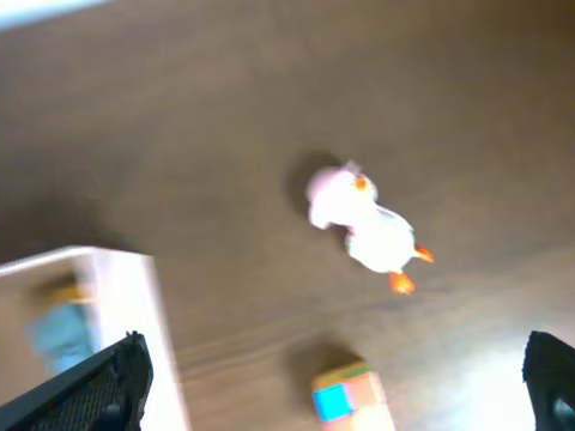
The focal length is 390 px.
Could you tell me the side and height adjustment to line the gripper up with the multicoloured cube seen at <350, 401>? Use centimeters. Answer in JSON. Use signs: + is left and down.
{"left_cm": -1.8, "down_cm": 19.5}

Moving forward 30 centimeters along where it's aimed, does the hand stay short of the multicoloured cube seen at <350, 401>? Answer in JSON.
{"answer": false}

